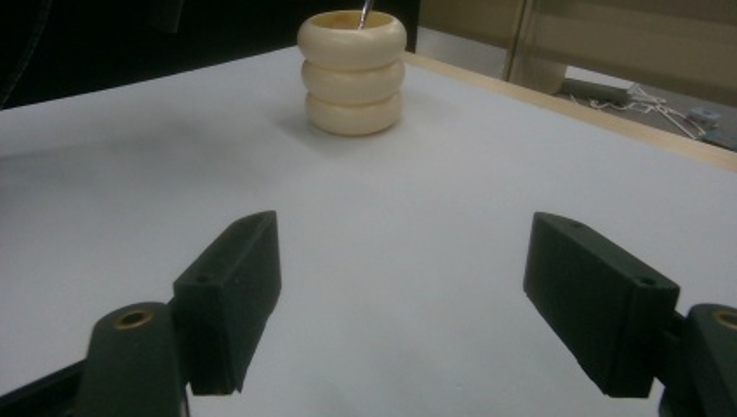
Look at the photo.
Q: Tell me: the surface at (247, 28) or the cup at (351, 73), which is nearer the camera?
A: The cup at (351, 73)
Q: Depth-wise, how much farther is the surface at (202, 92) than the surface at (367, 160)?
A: 0.121 meters
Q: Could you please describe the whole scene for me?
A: A dark two-fingered gripper is open over a white tabletop with a light wooden edge. Towards the back of the table stands a cream-coloured, ringed container with a thin metallic object sticking out of it. Beyond the table, some white cables can be seen in the background on the right.
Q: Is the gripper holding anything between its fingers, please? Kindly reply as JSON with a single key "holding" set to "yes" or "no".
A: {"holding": "no"}
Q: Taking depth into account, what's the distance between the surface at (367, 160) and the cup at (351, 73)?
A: 0.079 meters
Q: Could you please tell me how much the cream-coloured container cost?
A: I'm sorry, but I can't tell its price from a photo.
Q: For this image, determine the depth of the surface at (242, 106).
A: 0.435 meters
